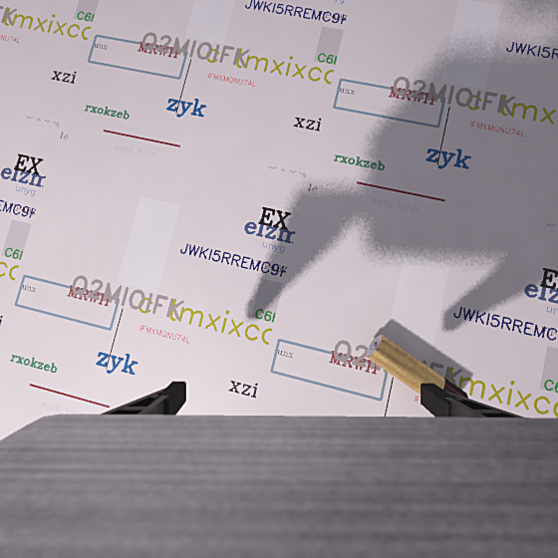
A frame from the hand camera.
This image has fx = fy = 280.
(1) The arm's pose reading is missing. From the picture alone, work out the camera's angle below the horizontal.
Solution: 84°
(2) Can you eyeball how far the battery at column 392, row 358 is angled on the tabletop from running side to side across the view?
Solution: 35°
